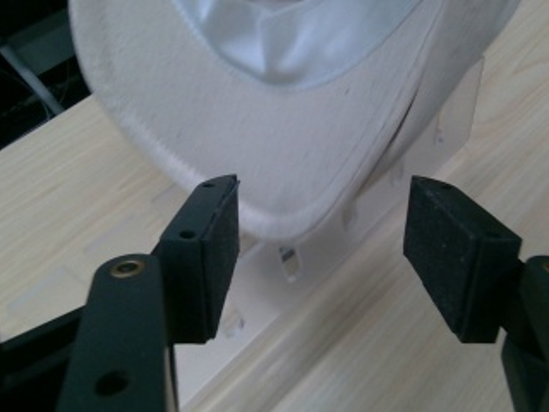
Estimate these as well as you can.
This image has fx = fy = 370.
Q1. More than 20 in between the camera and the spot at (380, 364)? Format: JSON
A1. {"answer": false}

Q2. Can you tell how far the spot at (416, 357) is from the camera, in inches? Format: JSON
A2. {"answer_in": 6.9}

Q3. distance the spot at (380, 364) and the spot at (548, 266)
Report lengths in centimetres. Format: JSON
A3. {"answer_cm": 13.0}

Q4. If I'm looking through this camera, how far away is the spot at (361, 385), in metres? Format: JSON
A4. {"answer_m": 0.176}

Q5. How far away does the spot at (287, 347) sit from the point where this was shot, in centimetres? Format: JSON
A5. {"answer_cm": 19.7}

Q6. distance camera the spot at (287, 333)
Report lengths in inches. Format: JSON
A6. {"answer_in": 7.9}

